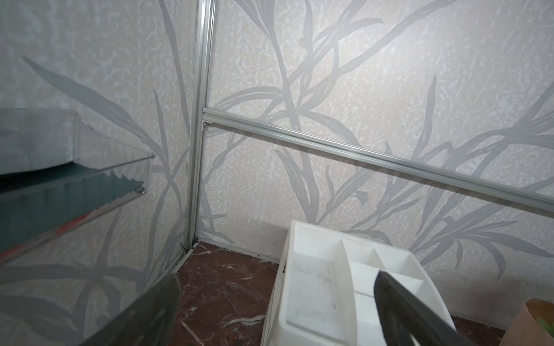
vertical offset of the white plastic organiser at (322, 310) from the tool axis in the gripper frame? down by 21.0 centimetres
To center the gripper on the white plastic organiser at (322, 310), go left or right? right
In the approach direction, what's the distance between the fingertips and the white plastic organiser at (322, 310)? 10.5 centimetres
